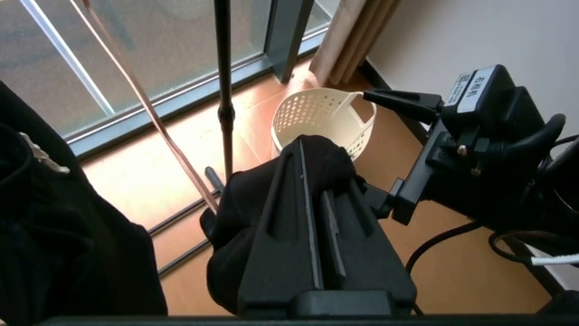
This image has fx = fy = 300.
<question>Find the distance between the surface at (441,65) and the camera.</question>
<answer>1.324 m</answer>
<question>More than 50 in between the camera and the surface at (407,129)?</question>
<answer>yes</answer>
